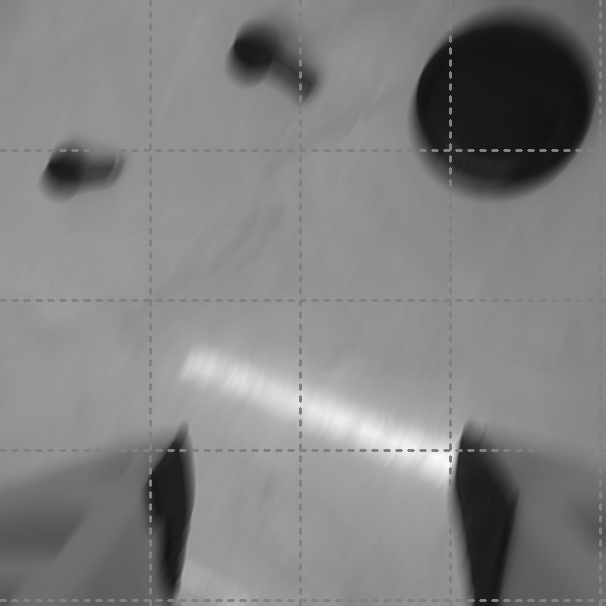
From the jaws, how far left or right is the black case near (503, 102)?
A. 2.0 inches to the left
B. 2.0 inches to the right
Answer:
B. 2.0 inches to the right
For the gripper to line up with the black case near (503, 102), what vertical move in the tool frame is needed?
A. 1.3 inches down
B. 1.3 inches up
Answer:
B. 1.3 inches up
